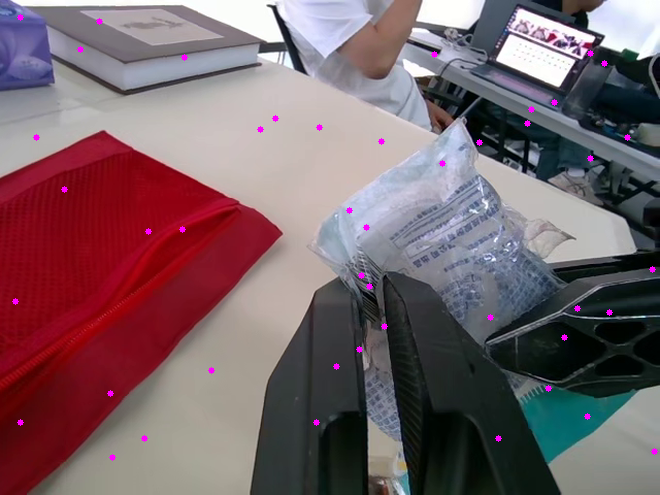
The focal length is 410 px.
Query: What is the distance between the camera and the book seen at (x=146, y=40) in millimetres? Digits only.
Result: 478
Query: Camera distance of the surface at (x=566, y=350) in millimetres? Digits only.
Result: 90
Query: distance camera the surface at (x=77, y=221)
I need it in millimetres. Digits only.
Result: 251
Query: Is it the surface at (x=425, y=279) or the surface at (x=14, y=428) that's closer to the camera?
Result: surface at (x=425, y=279)
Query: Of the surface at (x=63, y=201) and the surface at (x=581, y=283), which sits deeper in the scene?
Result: surface at (x=63, y=201)
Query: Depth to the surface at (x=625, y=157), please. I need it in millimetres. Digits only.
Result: 925
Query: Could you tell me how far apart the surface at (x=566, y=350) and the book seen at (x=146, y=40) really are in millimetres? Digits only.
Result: 548
